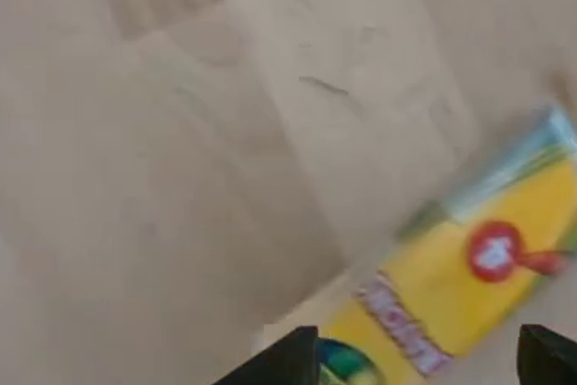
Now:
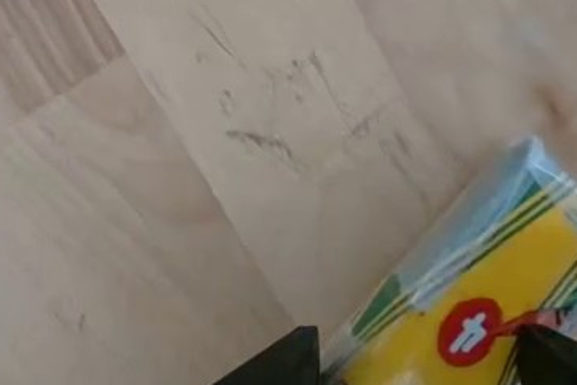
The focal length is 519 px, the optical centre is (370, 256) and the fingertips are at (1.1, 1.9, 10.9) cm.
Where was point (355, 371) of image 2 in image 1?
[388, 271]
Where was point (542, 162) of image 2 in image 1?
[559, 120]
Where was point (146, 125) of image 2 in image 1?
[233, 64]
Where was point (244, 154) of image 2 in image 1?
[313, 97]
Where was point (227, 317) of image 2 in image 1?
[281, 230]
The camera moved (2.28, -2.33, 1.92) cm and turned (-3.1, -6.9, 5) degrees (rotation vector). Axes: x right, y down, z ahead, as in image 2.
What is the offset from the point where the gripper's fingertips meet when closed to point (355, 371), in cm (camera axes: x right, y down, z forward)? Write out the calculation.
Same point in image 1: (388, 271)
Lens distortion: small
Corrected for the turn = (388, 271) rotated by (3.1, 6.9, -5) degrees = (451, 239)
Shift in y = 239 − 371 = -132 px
Pixels from centre = 239 − 256 = -17 px
Depth = (focal length × move down − pixels from centre × move ahead) / shift = (519 × (-2.33) − (-17) × 1.92) / (-132) = (-1209.27 − (-32.64)) / (-132) = -1176.63 / (-132) = 8.9 cm
Right of the camera = (x − centre x) × depth / focal length = (355 − 370) × 8.9 / 519 = -0.3 cm
Down from the camera = (y − centre y) × depth / focal length = (371 − 256) × 8.9 / 519 = 2.0 cm
Offset = (right, down, depth) − fingertips = (-0.3, 2.0, 8.9) − (1.1, 1.9, 10.9) = (-1.4, 0.1, -2.0) cm
If I closed now, would that point be between the fingertips? yes
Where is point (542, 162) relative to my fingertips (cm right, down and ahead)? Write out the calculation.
Same point in image 1: (559, 120)
Lens distortion: small
Corrected for the turn = (559, 120) rotated by (3.1, 6.9, -5) degrees = (622, 61)
Shift in y = 61 − 162 = -101 px
Pixels from centre = 61 − 256 = -195 px
Depth = (focal length × move down − pixels from centre × move ahead) / shift = (519 × (-2.33) − (-195) × 1.92) / (-101) = (-1209.27 − (-374.4)) / (-101) = -834.87 / (-101) = 8.3 cm
Right of the camera = (x − centre x) × depth / focal length = (542 − 370) × 8.3 / 519 = 2.8 cm
Down from the camera = (y − centre y) × depth / focal length = (162 − 256) × 8.3 / 519 = -1.5 cm
Offset = (right, down, depth) − fingertips = (2.8, -1.5, 8.3) − (1.1, 1.9, 10.9) = (1.7, -3.4, -2.6) cm
If I closed now, would that point be between the fingertips? no
